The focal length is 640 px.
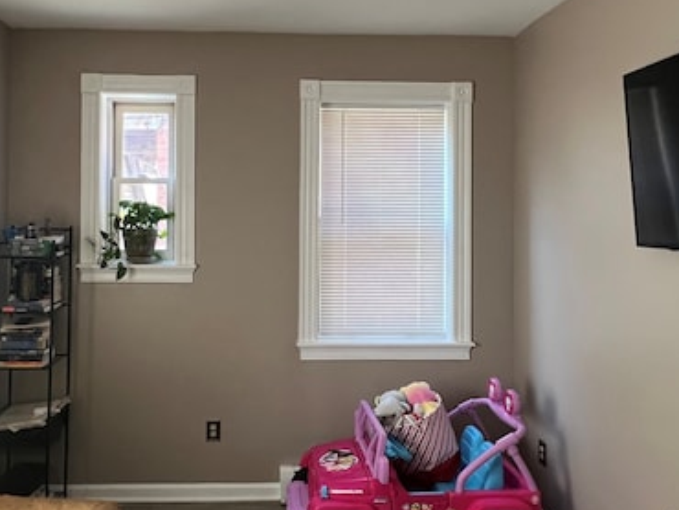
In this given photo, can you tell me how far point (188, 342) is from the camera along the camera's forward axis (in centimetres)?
351

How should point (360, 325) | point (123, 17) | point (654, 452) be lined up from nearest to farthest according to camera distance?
point (654, 452) < point (123, 17) < point (360, 325)

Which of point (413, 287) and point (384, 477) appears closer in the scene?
point (384, 477)

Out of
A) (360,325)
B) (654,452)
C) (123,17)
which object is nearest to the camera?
(654,452)

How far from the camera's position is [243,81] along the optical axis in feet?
11.3

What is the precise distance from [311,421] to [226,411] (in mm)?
474

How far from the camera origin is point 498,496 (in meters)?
2.89

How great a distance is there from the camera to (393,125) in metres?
3.64

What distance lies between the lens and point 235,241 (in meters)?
3.52

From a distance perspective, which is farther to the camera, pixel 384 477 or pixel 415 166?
pixel 415 166

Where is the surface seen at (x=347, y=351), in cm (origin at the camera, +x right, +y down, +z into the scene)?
(4, 53, 362)

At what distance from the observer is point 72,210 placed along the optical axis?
3.39 m

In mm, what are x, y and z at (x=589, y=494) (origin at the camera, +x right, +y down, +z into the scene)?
(1080, 1033, 2940)

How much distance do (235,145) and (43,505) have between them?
2057 millimetres

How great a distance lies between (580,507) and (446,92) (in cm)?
218

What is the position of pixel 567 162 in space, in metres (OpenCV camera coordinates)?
(1.06, -0.44, 3.03)

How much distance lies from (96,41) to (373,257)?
197cm

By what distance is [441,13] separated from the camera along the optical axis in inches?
125

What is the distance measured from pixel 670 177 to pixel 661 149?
0.32ft

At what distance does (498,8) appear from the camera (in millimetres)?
3116

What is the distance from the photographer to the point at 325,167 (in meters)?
3.60

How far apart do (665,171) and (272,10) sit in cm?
191
